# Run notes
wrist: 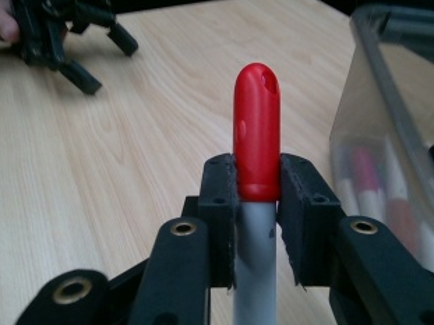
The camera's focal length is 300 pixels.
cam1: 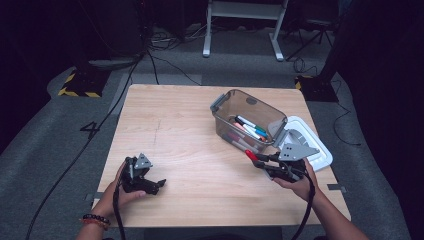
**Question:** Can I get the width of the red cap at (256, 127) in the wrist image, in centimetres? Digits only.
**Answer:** 1.6

